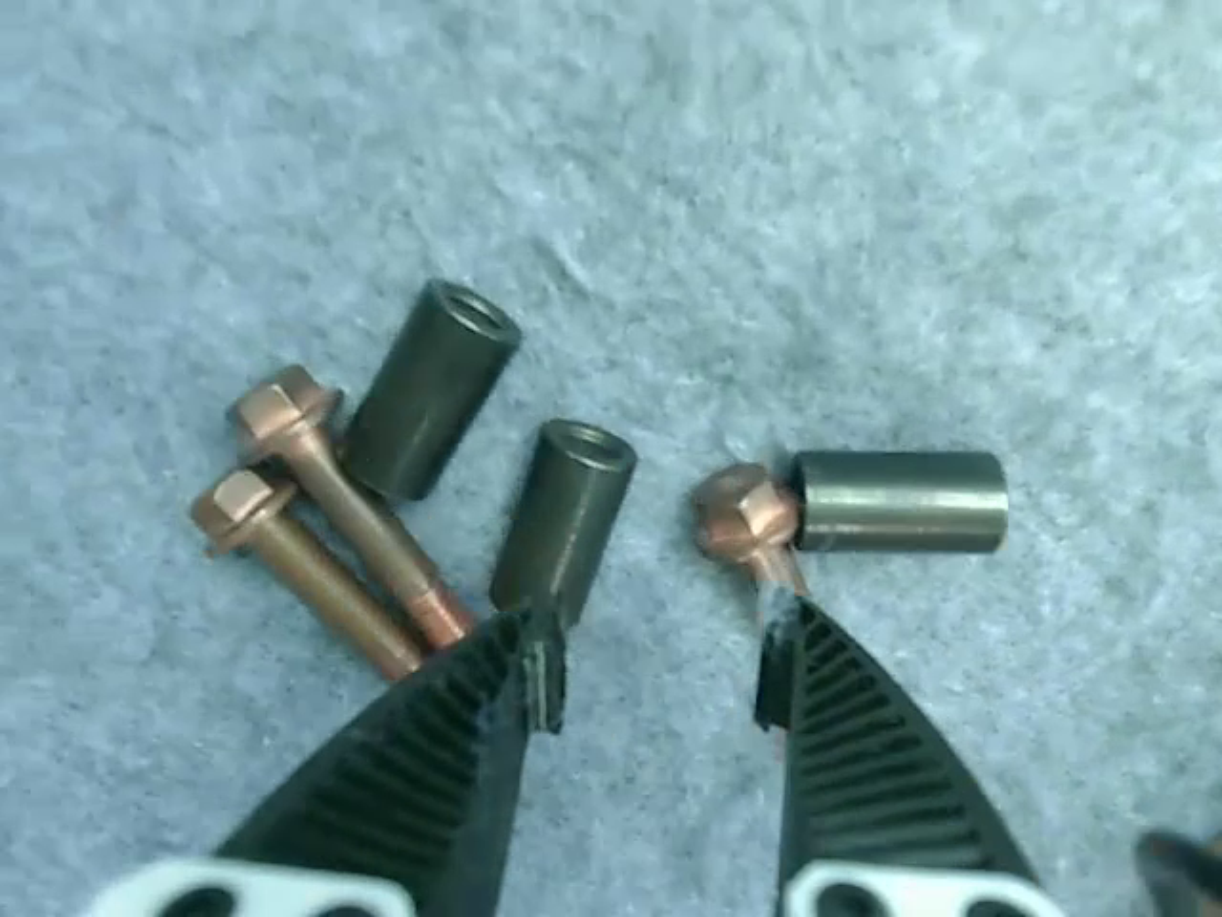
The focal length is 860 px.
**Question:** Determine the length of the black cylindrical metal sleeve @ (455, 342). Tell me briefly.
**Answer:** 3.7 cm end to end.

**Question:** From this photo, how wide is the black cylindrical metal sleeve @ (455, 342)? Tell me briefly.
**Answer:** The black cylindrical metal sleeve @ (455, 342): about 1.7 cm.

